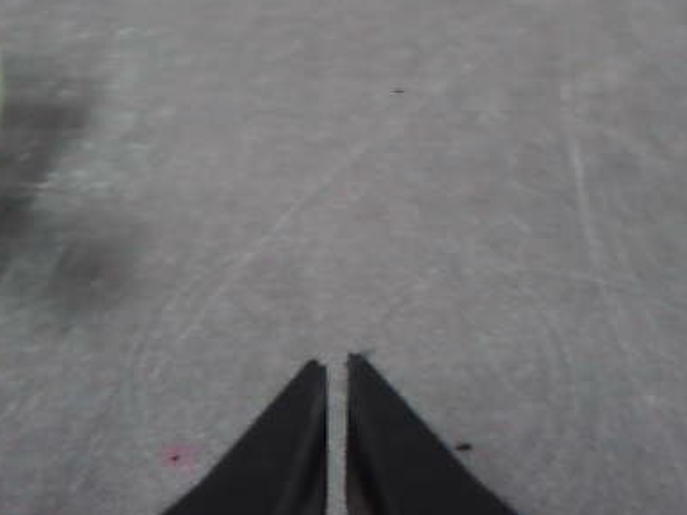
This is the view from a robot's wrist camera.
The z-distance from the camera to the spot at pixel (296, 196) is 36.6 centimetres.
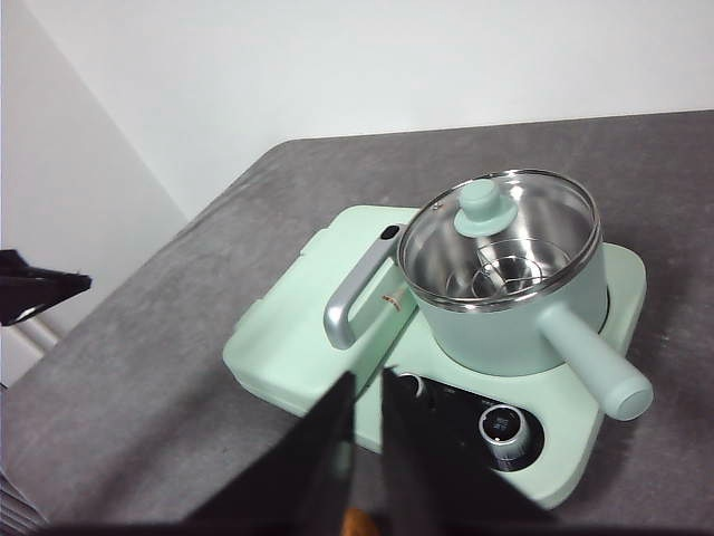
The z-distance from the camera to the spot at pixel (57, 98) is 135.2 centimetres.
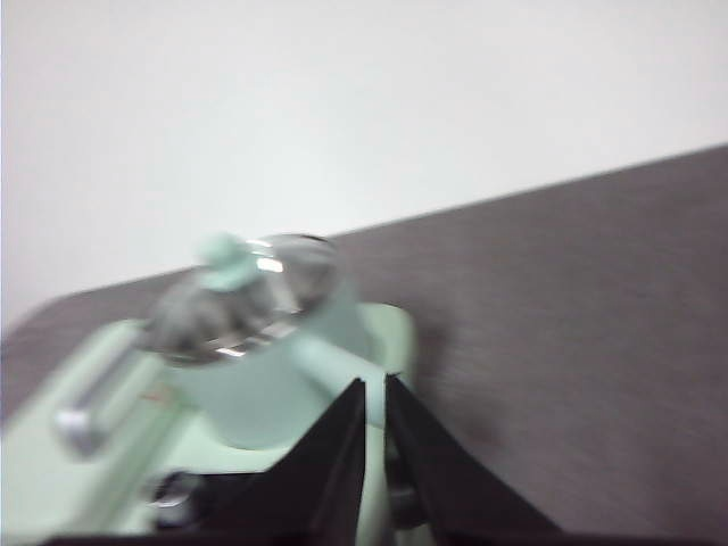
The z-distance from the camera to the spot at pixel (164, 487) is 34.0 centimetres.
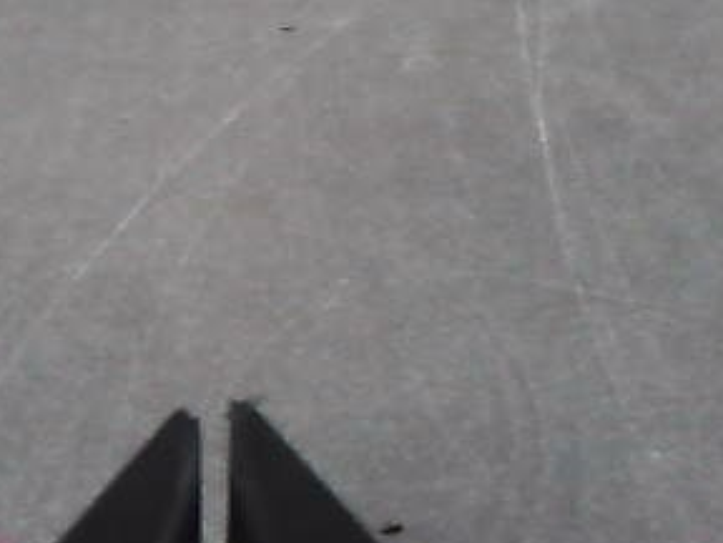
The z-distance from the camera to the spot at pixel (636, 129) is 39.8 centimetres.
